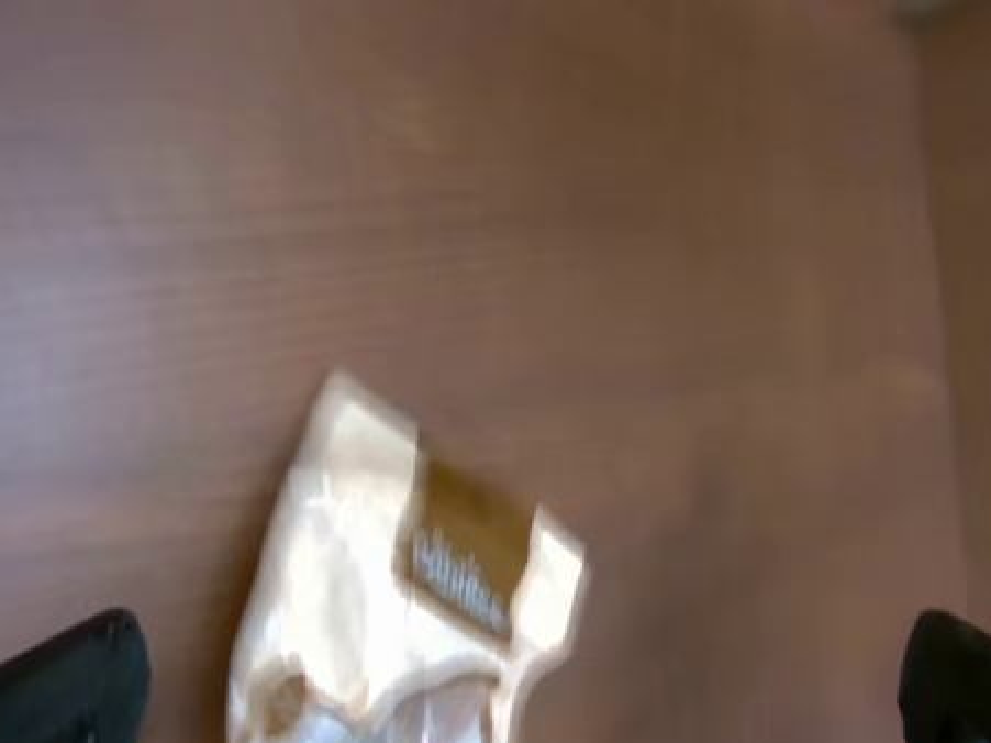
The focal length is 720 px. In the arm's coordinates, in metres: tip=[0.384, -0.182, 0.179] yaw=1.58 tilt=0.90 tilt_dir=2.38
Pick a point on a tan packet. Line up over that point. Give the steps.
Tan packet: at (409, 618)
Going straight down, the gripper lands at: (133, 559)
Offset right in the image ≈ 0.090 m
Offset up in the image ≈ -0.024 m
Image right, in the arm's axes = (cos(yaw), sin(yaw)) = (cos(1.58), sin(1.58)) = (-0.009, 1.000)
Image up, in the arm's axes = (-sin(yaw), cos(yaw)) = (-1.000, -0.009)
Move = offset right × image right + offset up × image up = 0.090 × (-0.009, 1.000) + (-0.024) × (-1.000, -0.009) = (0.023, 0.090) m
New position = tip + move = (0.384, -0.182) + (0.023, 0.090) = (0.407, -0.092) m
Length of the move = √(0.023² + 0.090²) = 0.093 m
Lined up before the move (within 0.02 m)? 0.093 ≥ 0.02, so no
